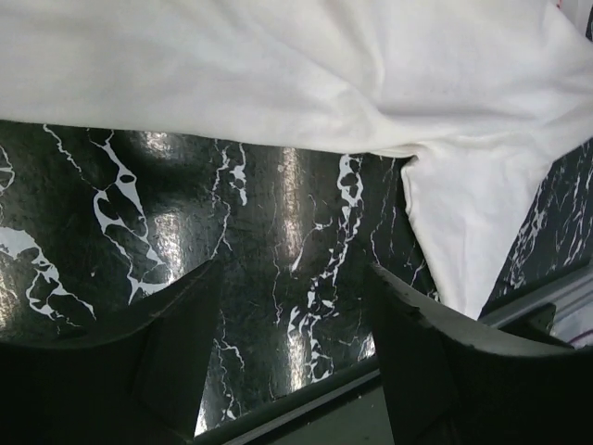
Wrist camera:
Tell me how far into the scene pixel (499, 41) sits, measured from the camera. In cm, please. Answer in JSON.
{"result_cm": 32.8}
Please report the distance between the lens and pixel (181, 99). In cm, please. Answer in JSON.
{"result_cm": 20.1}
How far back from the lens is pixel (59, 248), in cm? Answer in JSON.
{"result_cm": 19.0}
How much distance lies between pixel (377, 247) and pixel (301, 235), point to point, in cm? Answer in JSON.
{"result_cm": 8.4}
